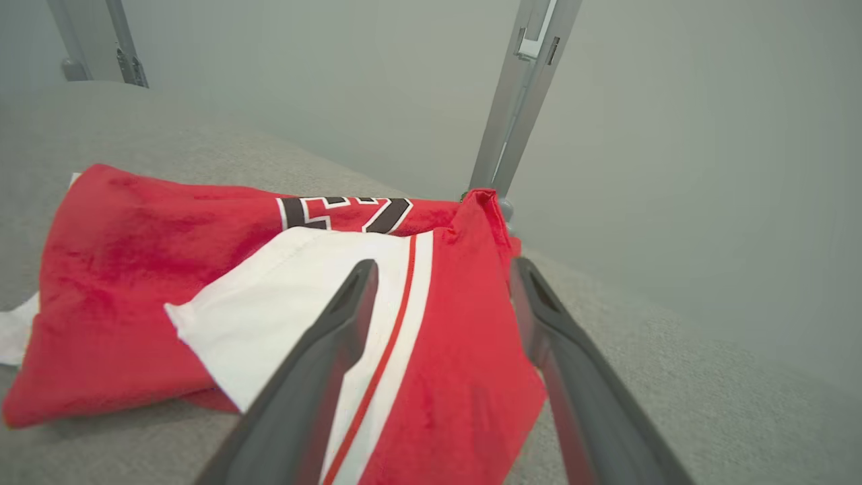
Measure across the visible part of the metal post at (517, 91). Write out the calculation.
Physical span ≈ 6.8 cm
Opposite edges: (497, 84), (543, 101)
Span in the image = √((543 − 497)² + (101 − 84)²) = 49 px
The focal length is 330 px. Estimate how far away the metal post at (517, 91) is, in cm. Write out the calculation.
Distance from the camera = focal length × physical span / span in the image = 330 × 6.8 / 49 = 45.8 cm
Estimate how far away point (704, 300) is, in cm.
48.8
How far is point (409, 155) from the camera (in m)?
0.58
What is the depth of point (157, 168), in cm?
26.4
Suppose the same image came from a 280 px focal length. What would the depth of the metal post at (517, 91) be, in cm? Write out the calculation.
Distance from the camera = focal length × physical span / span in the image = 280 × 6.8 / 49 = 38.9 cm
